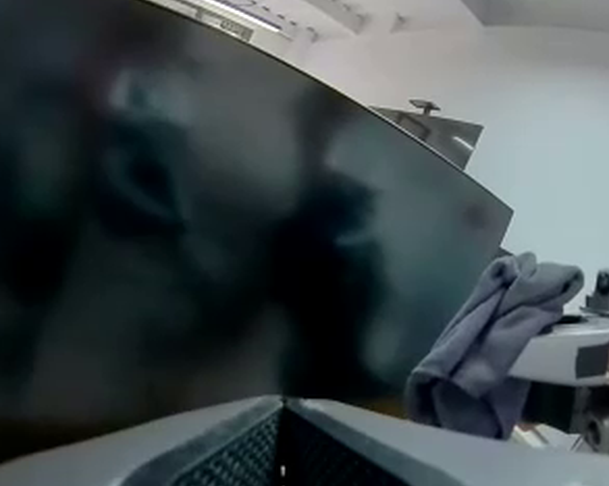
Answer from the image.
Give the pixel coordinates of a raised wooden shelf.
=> This photo doesn't show any raised wooden shelf.
